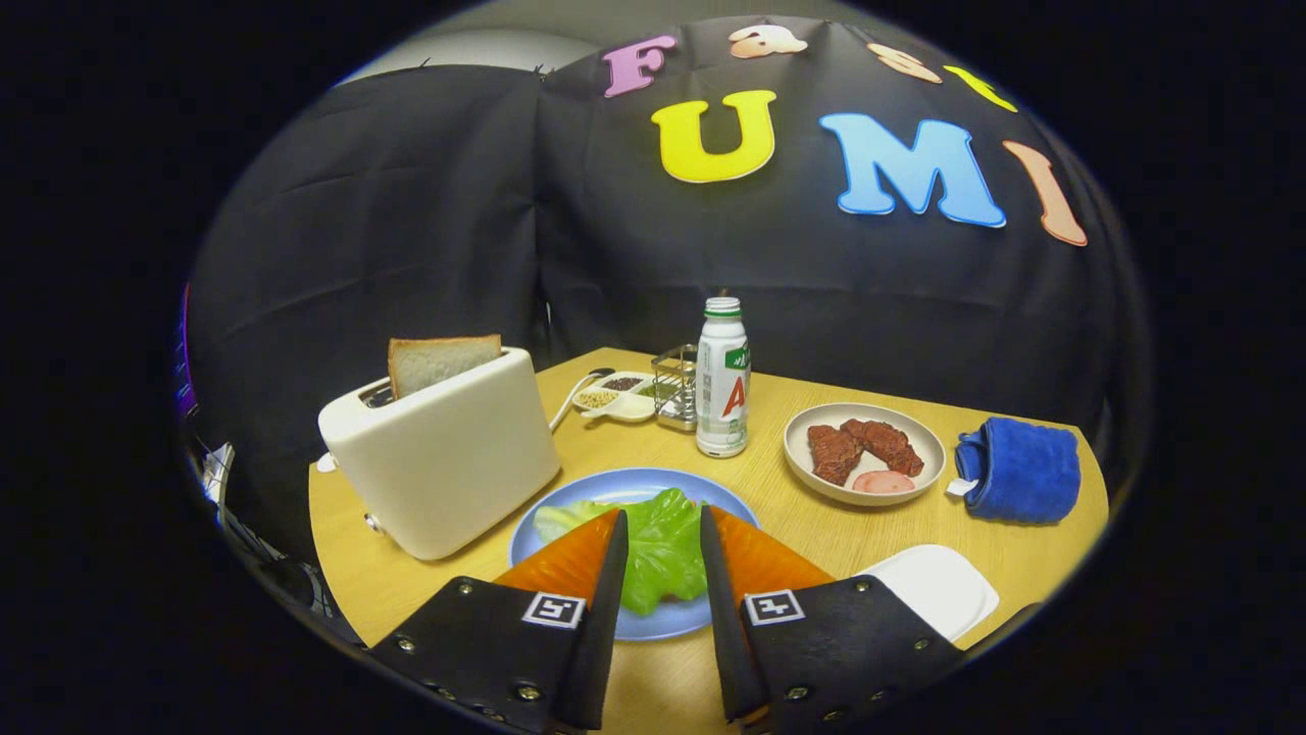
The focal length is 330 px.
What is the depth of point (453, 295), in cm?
80.7
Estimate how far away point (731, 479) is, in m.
0.353
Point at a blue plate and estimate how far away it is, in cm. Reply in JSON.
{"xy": [612, 485], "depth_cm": 31.4}
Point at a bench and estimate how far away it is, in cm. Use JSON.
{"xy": [776, 490], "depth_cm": 32.4}
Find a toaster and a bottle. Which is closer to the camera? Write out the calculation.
Toaster: pixel (445, 453), depth: about 22.2 cm
Bottle: pixel (721, 378), depth: about 35.4 cm
Comparison: 22.2 < 35.4
Closer to the camera: toaster
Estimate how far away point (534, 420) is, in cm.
31.9
